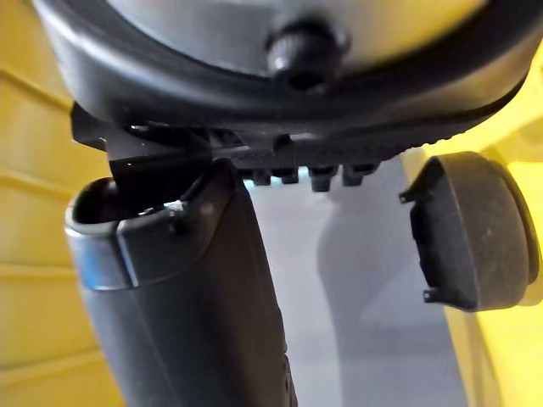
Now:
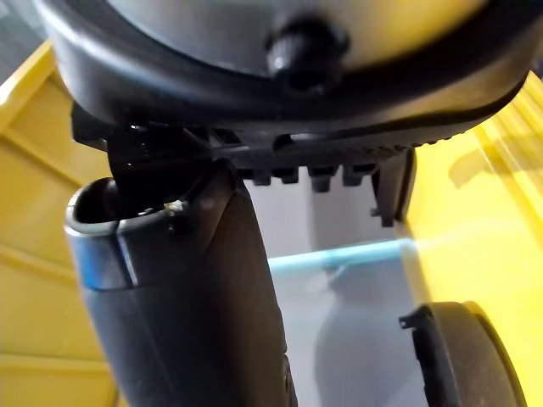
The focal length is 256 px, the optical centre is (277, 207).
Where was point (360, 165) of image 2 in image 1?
on the gripper
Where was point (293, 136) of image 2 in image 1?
on the gripper
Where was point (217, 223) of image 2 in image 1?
on the gripper
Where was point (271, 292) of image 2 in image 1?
on the gripper
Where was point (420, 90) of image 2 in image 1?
on the gripper
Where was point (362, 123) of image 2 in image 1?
on the gripper
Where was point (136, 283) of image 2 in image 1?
on the gripper
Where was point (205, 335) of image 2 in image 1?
on the gripper
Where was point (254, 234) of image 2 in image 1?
on the gripper
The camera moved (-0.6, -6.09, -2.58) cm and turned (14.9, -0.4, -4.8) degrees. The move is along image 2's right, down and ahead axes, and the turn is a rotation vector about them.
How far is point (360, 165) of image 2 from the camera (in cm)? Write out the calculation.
Match in image 1: it moves with the camera, so can't triangulate
Estimated depth ≈ 8.6 cm
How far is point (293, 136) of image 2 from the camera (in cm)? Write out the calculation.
Match in image 1: it moves with the camera, so can't triangulate
Estimated depth ≈ 7.1 cm
